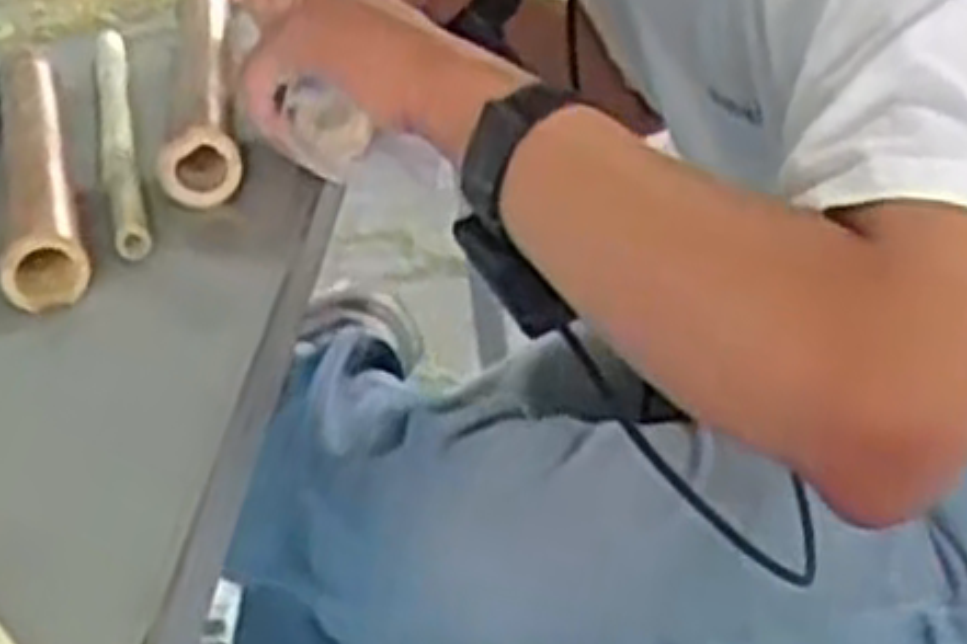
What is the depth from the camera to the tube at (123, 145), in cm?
87.8
